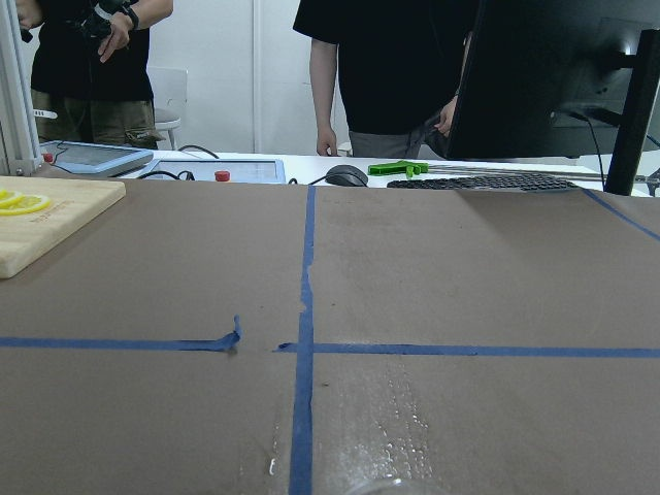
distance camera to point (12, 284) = 37.5 cm.
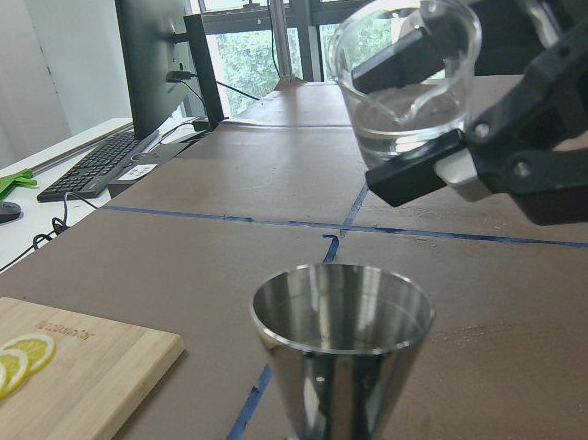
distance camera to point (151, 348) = 41.2 cm.
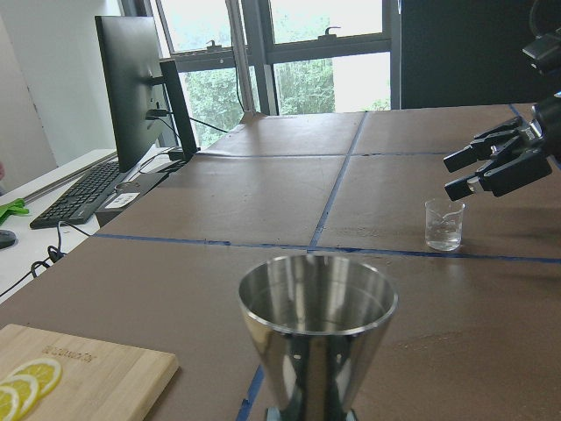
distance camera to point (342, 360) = 18.6 cm.
